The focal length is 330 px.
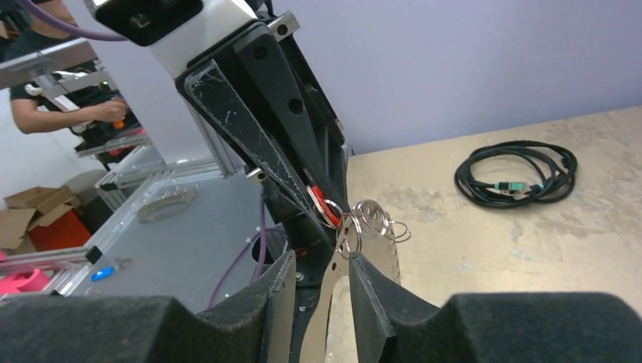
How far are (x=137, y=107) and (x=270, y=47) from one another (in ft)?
3.147

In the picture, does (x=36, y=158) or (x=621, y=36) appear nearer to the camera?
(x=621, y=36)

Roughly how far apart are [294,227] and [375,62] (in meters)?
0.371

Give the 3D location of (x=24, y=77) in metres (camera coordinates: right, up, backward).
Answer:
(-0.926, 0.332, -0.995)

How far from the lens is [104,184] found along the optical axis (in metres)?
1.153

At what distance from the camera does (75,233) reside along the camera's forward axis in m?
2.297

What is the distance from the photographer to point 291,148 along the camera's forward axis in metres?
0.186

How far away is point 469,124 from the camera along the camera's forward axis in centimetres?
69.4

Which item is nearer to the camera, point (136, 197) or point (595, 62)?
point (595, 62)

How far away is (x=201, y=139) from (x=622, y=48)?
98.8cm

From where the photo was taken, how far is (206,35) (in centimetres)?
17.8

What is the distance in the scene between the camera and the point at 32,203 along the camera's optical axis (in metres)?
2.175

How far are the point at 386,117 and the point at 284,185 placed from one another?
568 millimetres

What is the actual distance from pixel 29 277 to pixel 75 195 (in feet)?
6.778

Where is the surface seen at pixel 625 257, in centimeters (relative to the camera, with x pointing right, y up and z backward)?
(35.1, -8.4, -38.1)

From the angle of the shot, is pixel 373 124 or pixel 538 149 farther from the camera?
pixel 373 124

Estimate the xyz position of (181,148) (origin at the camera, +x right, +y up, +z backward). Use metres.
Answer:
(-0.452, 0.116, -1.015)

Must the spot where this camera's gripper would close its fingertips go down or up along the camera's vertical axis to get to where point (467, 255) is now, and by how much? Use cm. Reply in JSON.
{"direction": "down", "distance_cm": 6.9}

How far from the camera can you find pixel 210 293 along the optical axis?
0.509m

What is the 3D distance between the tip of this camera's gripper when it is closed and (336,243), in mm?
29

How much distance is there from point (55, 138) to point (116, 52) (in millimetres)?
2329

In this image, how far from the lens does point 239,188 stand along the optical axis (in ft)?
2.462

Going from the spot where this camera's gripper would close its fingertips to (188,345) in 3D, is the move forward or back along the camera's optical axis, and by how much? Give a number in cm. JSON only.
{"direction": "back", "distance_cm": 10.9}

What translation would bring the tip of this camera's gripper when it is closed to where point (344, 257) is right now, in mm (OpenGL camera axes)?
(11, -10, -20)

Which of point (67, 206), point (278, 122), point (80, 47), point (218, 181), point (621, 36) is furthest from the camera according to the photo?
point (67, 206)

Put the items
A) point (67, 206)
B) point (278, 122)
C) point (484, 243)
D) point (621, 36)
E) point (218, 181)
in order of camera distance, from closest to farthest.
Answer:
point (278, 122) → point (484, 243) → point (621, 36) → point (218, 181) → point (67, 206)

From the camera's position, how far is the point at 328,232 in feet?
0.588
